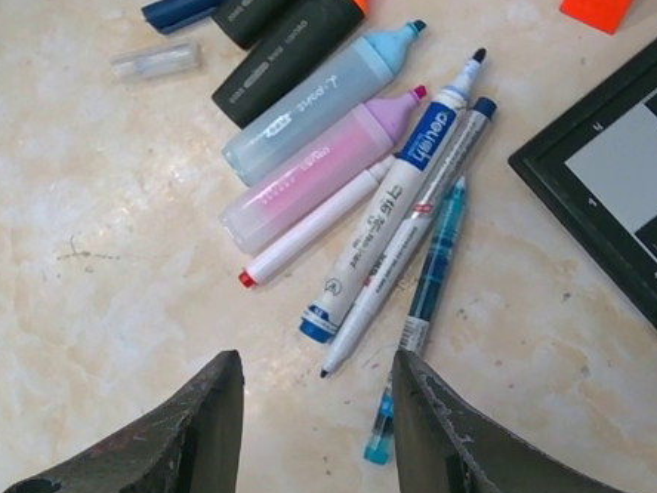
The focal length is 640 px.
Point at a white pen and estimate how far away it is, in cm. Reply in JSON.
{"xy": [406, 242], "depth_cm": 25.9}
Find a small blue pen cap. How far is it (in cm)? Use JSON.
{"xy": [175, 12], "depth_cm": 29.7}
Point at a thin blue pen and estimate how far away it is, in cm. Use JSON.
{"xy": [432, 279], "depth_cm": 25.6}
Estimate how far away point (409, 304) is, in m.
0.265
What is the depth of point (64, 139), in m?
0.310
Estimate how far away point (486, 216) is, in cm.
26.4
